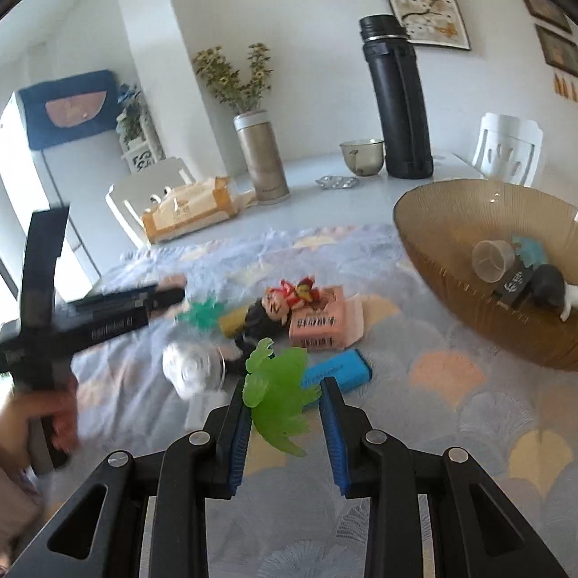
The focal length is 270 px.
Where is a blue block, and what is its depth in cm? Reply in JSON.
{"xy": [338, 367], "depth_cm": 17.8}
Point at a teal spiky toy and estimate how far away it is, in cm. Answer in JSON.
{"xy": [202, 311], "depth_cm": 26.5}
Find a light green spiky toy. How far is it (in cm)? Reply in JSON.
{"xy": [280, 391], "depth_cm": 11.4}
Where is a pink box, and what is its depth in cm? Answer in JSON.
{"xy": [319, 322], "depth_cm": 20.5}
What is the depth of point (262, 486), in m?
0.138
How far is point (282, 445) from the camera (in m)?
0.111
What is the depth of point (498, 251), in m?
0.191
